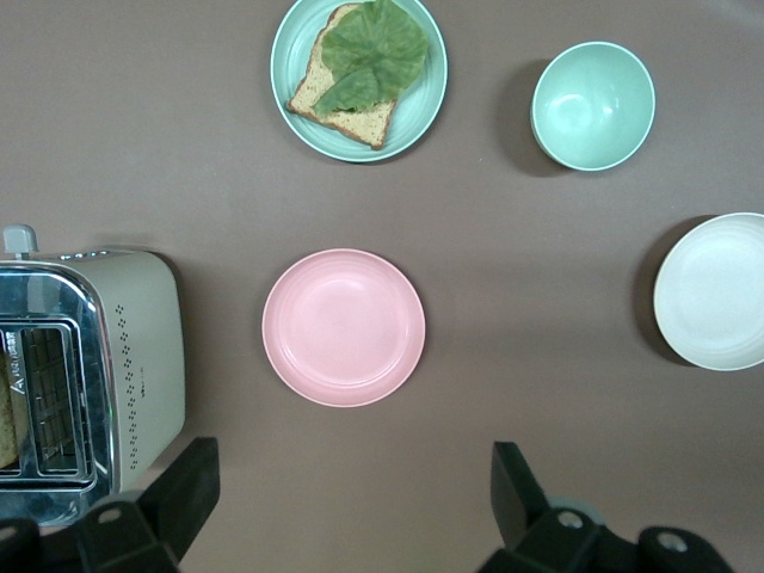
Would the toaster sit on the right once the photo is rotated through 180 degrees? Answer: yes
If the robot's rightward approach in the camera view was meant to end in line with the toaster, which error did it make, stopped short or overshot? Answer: overshot
